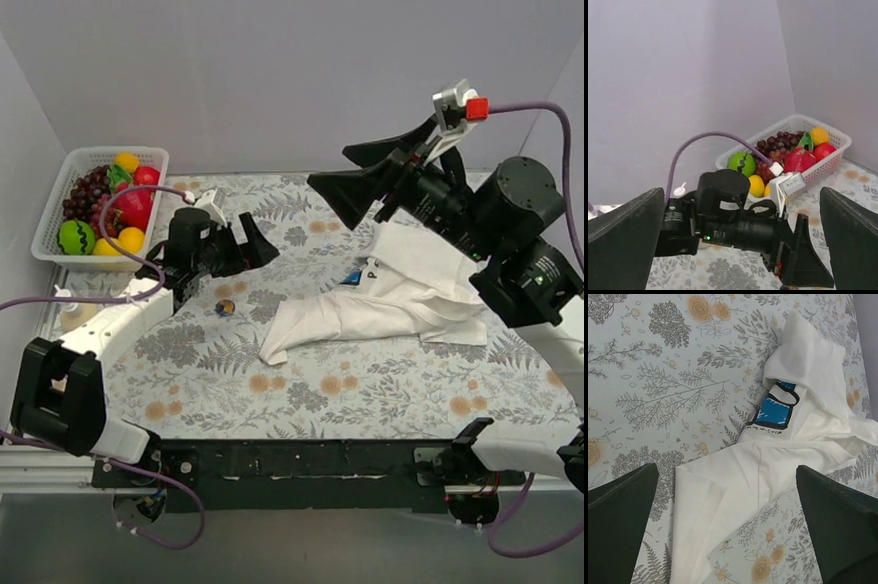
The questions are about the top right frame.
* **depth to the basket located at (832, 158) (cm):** 77
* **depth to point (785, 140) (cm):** 87
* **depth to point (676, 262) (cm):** 76
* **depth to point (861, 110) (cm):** 78
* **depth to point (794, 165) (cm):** 80
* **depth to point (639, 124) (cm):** 77
